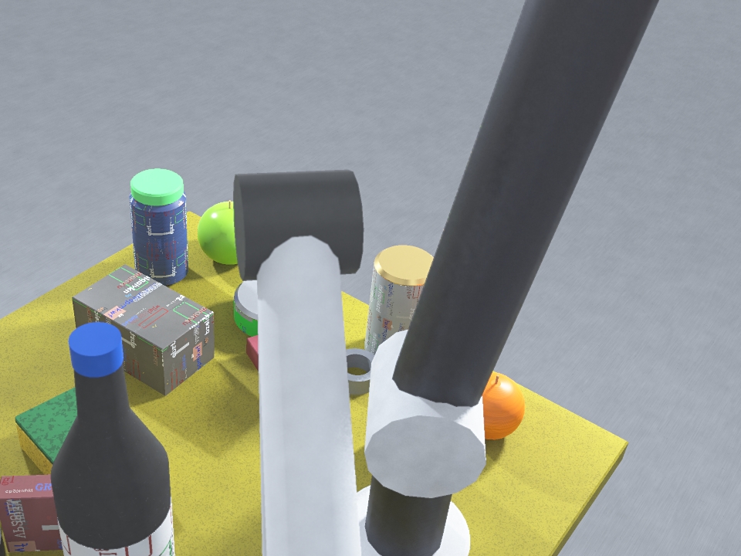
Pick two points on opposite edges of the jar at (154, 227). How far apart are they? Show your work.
Actual size ~ 5.8 cm
Opposite edges: (132, 228), (186, 226)
Apparent size = sqrt((186 - 132)**2 + (228 - 226)**2) = 54 px
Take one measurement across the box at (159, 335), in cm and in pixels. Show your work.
Actual size ~ 14.4 cm
Opposite edges: (84, 290), (206, 364)
Apparent size = sqrt((206 - 84)**2 + (364 - 290)**2) = 143 px
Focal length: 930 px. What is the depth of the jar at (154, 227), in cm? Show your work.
Distance = focal length * actual size / apparent size = 930 * 5.8 / 54 = 99.9 cm
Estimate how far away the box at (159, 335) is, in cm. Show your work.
Distance = focal length * actual size / apparent size = 930 * 14.4 / 143 = 93.7 cm
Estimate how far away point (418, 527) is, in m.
0.729
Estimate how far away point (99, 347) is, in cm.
54.2
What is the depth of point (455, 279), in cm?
58.8
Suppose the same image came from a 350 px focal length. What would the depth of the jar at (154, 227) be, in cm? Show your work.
Distance = focal length * actual size / apparent size = 350 * 5.8 / 54 = 37.6 cm
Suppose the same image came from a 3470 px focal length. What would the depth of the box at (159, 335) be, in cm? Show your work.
Distance = focal length * actual size / apparent size = 3470 * 14.4 / 143 = 349.4 cm
